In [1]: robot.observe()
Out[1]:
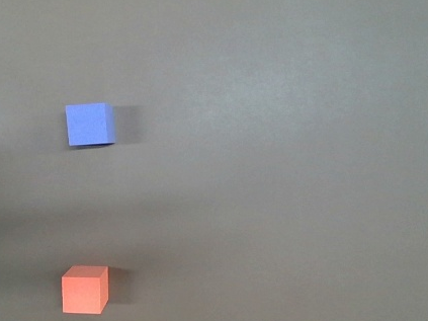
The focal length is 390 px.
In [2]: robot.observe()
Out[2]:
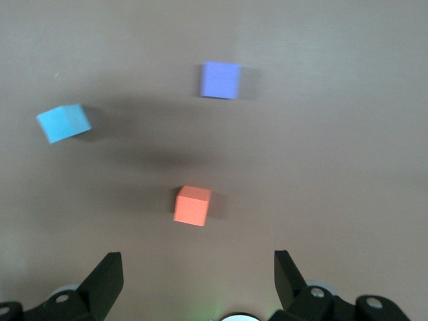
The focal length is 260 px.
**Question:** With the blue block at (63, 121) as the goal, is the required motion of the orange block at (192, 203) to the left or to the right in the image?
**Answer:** left

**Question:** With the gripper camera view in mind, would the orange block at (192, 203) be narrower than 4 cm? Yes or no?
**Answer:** no

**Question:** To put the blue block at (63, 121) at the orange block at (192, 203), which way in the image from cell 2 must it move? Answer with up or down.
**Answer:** down

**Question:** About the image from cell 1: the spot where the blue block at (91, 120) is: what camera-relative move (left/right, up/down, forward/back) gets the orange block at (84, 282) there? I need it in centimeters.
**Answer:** right 1.9 cm / up 24.9 cm / back 3.7 cm

